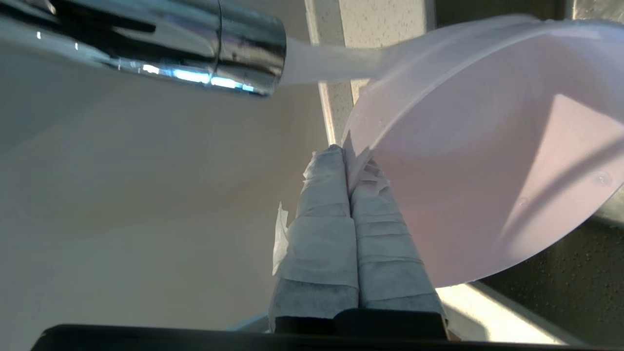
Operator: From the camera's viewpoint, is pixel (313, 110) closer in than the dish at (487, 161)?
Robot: No.
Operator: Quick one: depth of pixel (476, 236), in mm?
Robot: Approximately 196 mm.
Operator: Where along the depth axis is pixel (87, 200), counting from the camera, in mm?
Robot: Approximately 375 mm.
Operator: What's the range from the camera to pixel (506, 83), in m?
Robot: Approximately 0.155 m.
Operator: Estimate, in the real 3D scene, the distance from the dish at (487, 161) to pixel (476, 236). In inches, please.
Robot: Approximately 1.9 in.
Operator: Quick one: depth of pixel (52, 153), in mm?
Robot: Approximately 347 mm.
